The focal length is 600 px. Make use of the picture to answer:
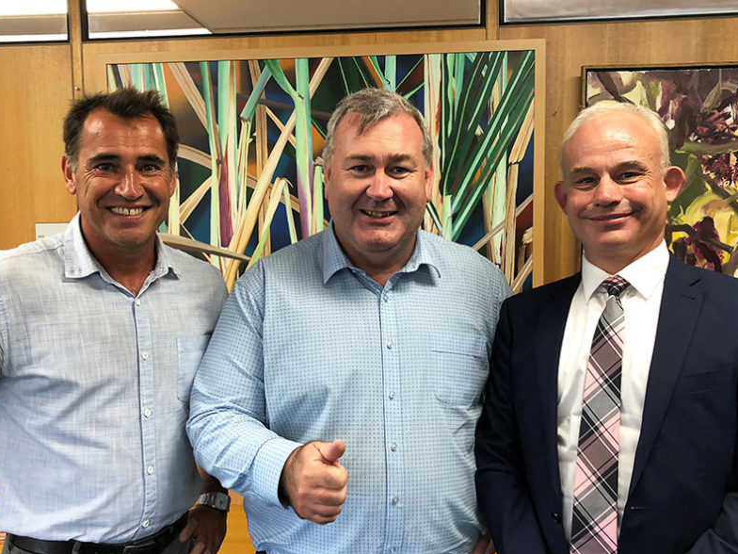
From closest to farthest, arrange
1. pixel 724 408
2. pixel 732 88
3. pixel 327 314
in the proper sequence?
pixel 724 408 < pixel 327 314 < pixel 732 88

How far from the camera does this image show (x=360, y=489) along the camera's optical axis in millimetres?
1439

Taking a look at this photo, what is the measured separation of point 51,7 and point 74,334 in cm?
170

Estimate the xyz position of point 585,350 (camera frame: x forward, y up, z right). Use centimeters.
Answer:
(140, -17, 51)

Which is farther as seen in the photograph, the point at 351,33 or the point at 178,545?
the point at 351,33

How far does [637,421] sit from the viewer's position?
4.27ft

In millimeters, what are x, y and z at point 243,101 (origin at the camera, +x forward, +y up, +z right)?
(2345, 671, -481)

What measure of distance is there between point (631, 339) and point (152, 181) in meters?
1.23

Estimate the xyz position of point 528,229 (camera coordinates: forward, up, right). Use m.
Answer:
(2.26, 0.18, 0.60)

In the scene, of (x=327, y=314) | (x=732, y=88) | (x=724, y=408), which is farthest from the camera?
(x=732, y=88)

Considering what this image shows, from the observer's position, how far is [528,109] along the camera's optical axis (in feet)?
7.32

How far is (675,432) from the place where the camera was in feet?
4.10

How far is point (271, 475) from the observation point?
1.31m

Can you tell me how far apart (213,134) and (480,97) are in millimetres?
1030

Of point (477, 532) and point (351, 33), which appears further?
point (351, 33)

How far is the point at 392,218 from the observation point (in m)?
1.46

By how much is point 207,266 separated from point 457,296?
0.75m

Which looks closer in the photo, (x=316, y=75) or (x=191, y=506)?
(x=191, y=506)

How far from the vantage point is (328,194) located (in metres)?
1.55

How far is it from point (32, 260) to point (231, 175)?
97cm

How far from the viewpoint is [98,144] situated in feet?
4.98

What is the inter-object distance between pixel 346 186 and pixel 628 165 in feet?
2.12

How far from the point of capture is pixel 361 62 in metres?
2.30
